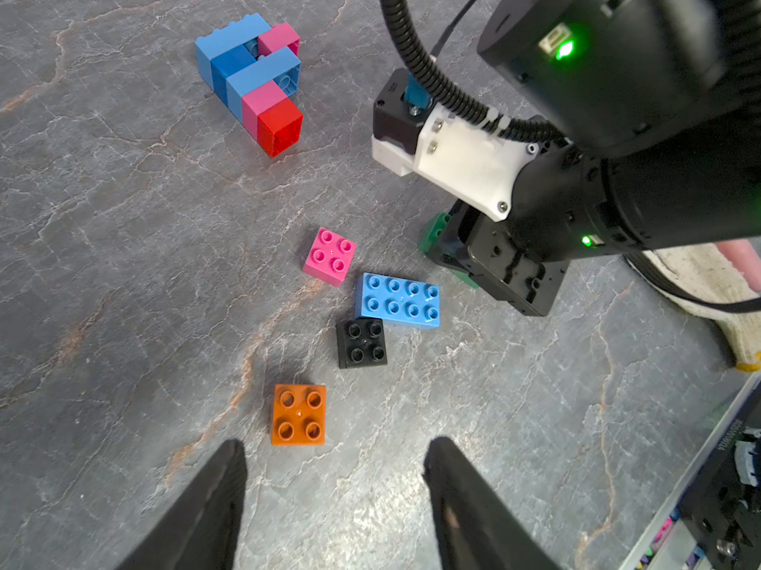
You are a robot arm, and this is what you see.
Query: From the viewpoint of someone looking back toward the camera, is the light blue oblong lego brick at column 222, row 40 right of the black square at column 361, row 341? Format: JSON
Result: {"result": "yes"}
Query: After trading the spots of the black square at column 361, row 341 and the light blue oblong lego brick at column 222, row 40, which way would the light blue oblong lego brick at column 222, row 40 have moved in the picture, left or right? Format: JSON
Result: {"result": "right"}
